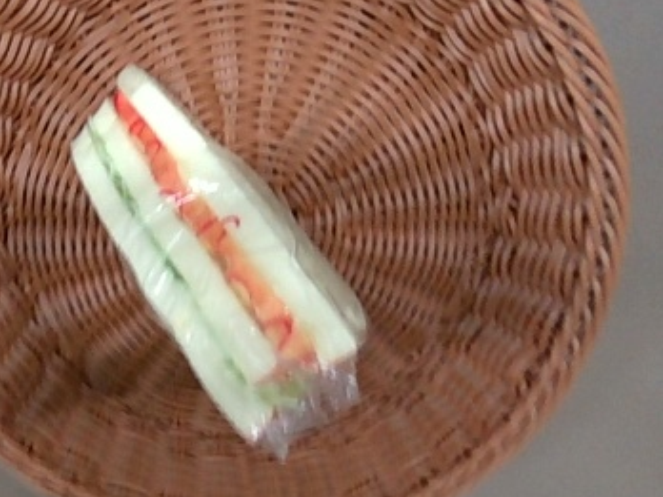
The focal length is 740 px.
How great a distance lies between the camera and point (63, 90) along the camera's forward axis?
1.005 feet

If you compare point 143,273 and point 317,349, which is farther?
point 143,273

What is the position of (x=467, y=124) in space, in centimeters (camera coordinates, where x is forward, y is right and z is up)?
(33.1, 5.7, 5.2)

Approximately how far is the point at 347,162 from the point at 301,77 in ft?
0.136

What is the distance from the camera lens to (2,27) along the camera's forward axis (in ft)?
0.889

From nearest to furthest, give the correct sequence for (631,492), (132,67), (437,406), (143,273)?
(143,273) → (132,67) → (437,406) → (631,492)

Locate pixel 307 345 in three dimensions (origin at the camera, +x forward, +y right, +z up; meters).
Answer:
(0.228, -0.008, -0.030)

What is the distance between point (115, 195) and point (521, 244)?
17.4 centimetres

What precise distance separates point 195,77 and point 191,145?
2.44 inches

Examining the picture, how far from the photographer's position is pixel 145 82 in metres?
0.279

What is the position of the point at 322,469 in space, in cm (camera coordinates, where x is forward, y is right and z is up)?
(34.9, -0.4, -10.6)

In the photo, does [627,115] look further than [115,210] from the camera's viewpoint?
Yes

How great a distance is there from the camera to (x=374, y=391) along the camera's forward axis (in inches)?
14.19

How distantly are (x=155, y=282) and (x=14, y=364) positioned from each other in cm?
10.9

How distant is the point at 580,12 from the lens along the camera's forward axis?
0.923ft

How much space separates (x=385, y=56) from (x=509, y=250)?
100 mm

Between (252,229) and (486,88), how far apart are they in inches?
5.11

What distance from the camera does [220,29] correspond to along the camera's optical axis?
0.309 m

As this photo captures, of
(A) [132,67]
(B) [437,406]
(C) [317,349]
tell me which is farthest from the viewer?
(B) [437,406]

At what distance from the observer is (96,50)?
0.304 metres

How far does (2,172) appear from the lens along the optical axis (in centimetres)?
31.1

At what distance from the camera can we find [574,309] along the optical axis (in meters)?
0.314

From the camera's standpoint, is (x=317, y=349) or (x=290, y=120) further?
(x=290, y=120)
